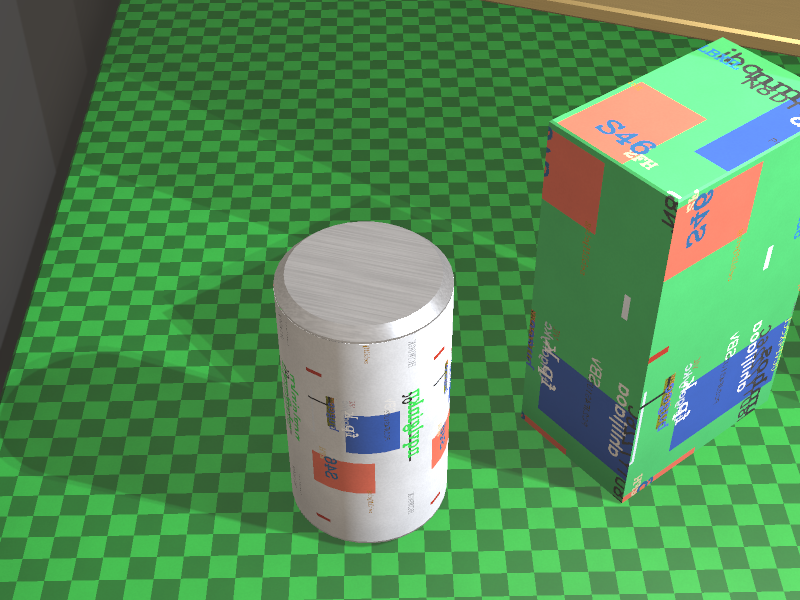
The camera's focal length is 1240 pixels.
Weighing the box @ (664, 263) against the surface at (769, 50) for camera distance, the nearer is the box @ (664, 263).
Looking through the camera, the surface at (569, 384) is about 516 millimetres away.
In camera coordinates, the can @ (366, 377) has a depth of 439 millimetres.
